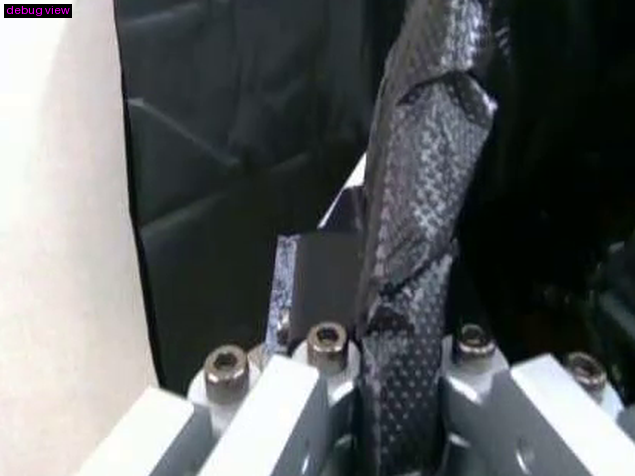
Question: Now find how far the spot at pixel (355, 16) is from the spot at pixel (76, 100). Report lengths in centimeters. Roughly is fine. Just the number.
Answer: 20

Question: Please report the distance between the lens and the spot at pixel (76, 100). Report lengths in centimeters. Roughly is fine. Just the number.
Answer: 35

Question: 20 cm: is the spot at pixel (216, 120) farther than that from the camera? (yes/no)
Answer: yes

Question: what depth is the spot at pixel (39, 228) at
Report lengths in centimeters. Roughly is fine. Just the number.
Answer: 37

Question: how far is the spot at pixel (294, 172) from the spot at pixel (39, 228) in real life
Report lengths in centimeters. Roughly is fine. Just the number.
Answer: 19

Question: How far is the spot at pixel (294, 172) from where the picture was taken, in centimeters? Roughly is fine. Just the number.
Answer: 38

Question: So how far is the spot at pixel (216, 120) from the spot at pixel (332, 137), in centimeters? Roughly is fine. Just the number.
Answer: 9

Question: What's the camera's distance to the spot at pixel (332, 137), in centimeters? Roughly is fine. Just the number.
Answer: 38

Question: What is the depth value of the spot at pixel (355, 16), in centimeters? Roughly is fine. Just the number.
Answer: 36

